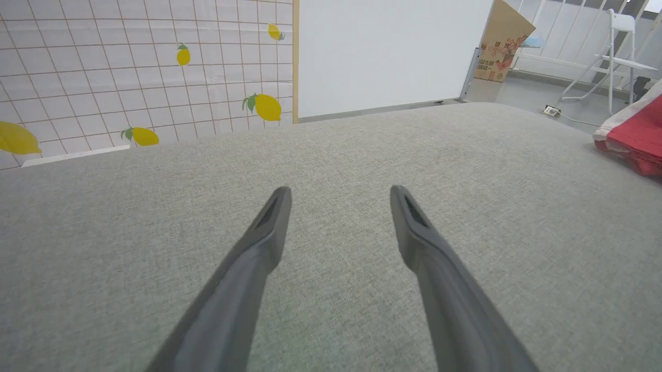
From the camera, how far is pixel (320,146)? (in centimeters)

about 25.5 cm

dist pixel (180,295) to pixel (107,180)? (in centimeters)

about 13.0 cm

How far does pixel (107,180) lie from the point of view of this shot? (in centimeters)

about 18.4 cm

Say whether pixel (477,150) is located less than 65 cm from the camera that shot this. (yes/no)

yes

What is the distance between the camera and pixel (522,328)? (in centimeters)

about 11.7 cm

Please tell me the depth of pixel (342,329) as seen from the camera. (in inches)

about 4.3 in

